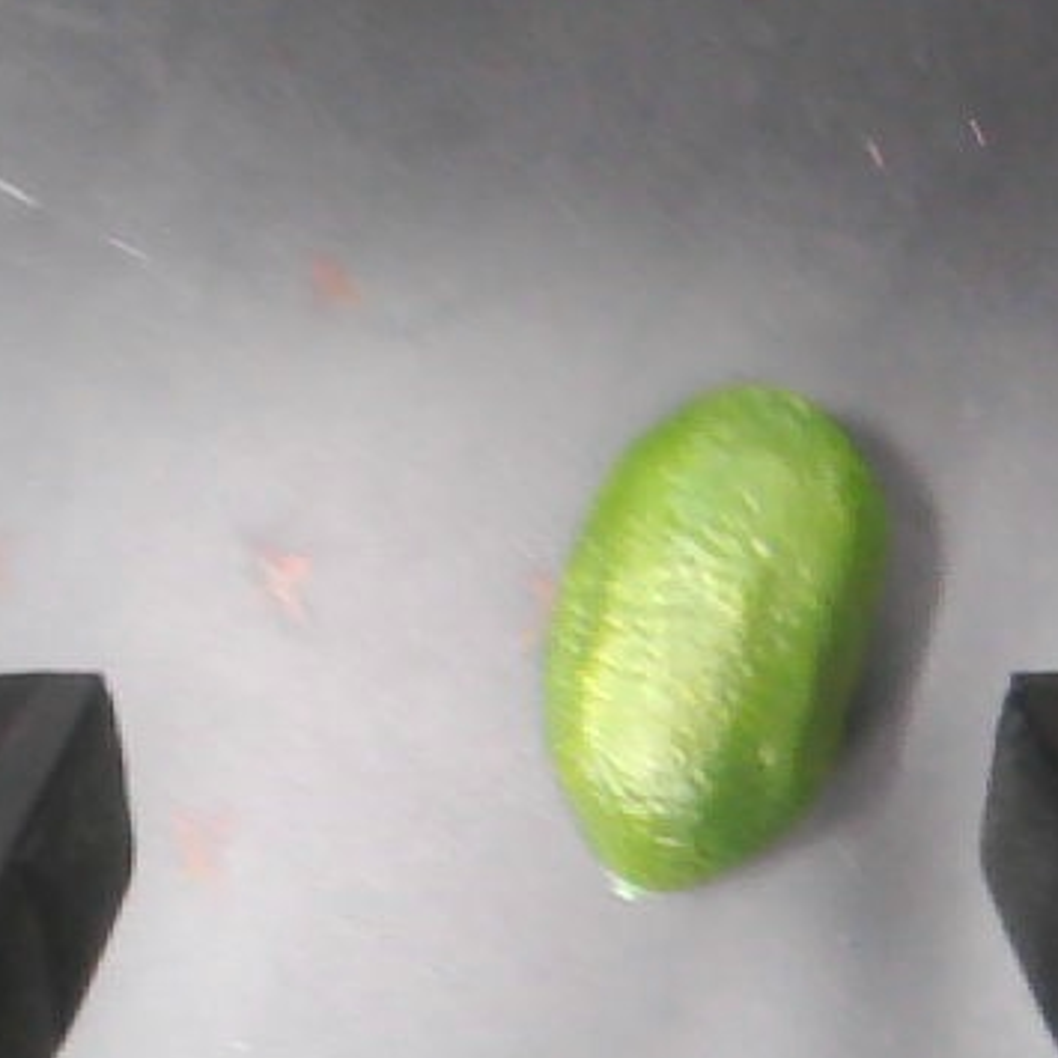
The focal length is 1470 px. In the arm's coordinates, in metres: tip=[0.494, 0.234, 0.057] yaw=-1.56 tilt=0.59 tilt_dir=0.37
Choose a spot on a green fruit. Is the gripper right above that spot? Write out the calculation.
Green fruit: pixel (719, 585)
Where the gripper would land: (692, 706)
Gap right in the picture ≈ 0.004 m
Gap up in the picture ≈ 0.018 m
Picture right, in the arm's axes = (cos(yaw), sin(yaw)) = (cos(-1.56), sin(-1.56)) = (0.011, -1.000)
Picture up, in the arm's axes = (-sin(yaw), cos(yaw)) = (1.000, 0.011)
Move = gap right × picture right + gap up × picture up = 0.004 × (0.011, -1.000) + 0.018 × (1.000, 0.011) = (0.018, -0.004) m
Goal = tip + move = (0.494, 0.234) + (0.018, -0.004) = (0.512, 0.230) m
Length of the move = √(0.018² + (-0.004)²) = 0.018 m
Lined up (within 0.02 m)? 0.018 < 0.02, so yes
